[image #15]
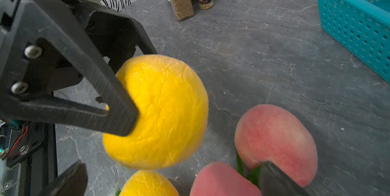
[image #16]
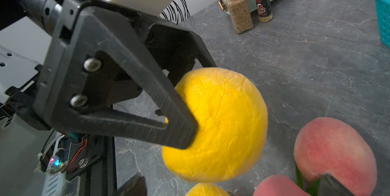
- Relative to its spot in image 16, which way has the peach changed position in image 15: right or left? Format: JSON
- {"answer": "left"}
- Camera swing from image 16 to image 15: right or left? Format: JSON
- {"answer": "right"}
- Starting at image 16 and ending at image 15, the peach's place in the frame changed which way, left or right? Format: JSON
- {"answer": "left"}
